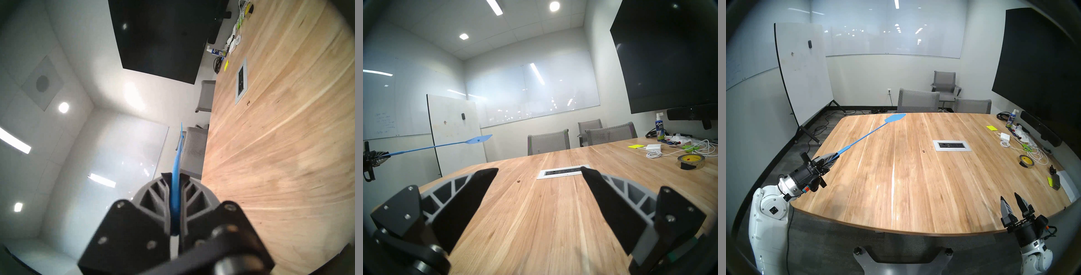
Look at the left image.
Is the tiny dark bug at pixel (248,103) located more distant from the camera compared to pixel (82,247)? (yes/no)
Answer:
No.
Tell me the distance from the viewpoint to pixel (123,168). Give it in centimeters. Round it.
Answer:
265 centimeters.
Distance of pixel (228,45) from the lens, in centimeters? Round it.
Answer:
115 centimeters.
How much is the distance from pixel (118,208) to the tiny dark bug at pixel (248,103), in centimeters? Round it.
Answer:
60 centimeters.
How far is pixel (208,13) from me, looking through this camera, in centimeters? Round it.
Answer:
100 centimeters.
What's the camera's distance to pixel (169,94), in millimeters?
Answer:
2208 millimeters.
